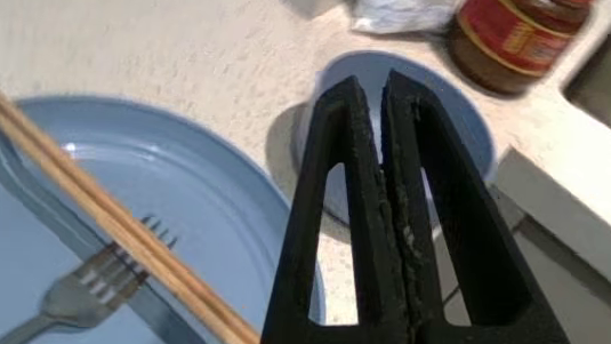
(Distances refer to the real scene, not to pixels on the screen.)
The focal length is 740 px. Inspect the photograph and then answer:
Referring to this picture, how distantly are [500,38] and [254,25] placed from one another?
173 millimetres

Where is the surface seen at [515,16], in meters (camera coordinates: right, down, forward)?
(0.142, -0.106, 0.497)

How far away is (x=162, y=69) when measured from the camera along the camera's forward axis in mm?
437

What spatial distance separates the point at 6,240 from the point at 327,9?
296 mm

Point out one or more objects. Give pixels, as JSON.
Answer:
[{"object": "bowl", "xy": [465, 127]}]

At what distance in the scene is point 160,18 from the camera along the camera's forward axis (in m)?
0.464

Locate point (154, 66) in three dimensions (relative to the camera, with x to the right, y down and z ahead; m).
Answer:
(-0.090, -0.062, 0.434)

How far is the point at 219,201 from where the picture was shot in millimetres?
372

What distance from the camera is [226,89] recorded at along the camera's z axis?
44.4cm

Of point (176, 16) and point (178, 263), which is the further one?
point (176, 16)

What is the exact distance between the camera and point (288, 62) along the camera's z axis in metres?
0.482

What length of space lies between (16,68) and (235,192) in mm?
138

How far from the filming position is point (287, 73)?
474mm

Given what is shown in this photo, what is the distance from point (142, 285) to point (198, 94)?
140 mm

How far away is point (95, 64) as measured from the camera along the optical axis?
0.418 m

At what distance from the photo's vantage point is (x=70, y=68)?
40.9cm

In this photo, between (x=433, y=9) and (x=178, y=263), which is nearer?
(x=178, y=263)
